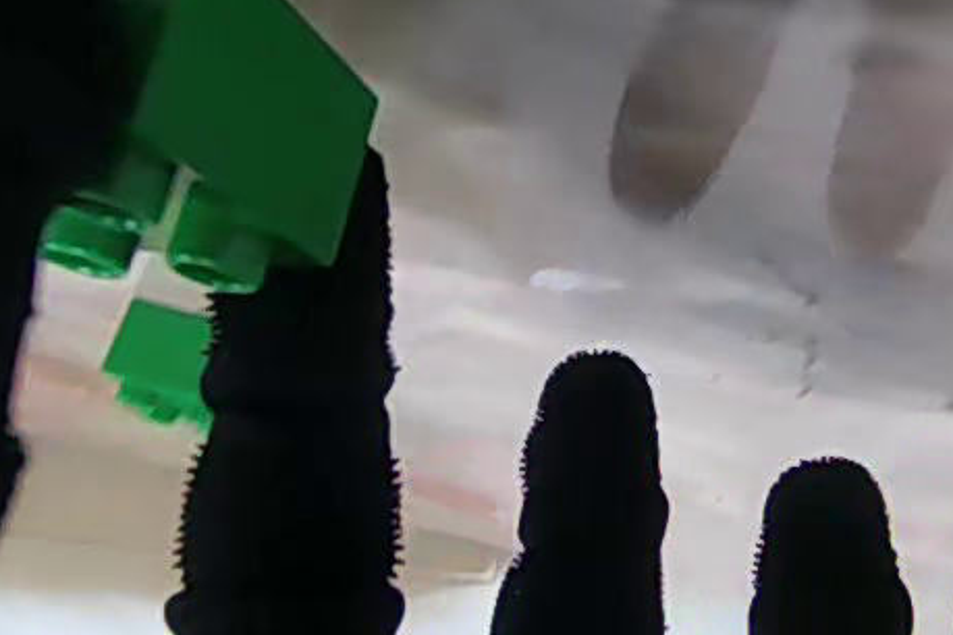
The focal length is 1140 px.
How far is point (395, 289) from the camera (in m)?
0.218
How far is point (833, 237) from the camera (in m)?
0.147
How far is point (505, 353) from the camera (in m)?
0.236
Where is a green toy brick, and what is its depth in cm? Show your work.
Position in the image: (158, 349)
Edge pixels: (151, 417), (170, 308)
Size in the image = sqrt((170 - 151)^2 + (417 - 308)^2) = 111 px
True size: about 2.7 cm
Depth = focal length * true size / size in the image = 1140 * 2.7 / 111 = 27.7 cm
